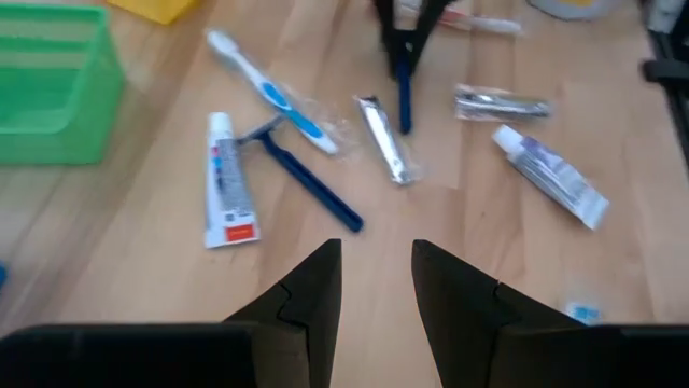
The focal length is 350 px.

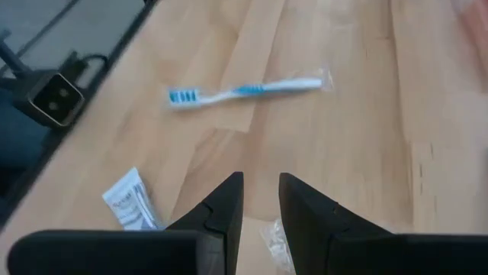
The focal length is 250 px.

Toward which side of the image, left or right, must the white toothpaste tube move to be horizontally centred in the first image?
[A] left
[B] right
[A]
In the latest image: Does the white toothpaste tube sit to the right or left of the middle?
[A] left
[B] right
[A]
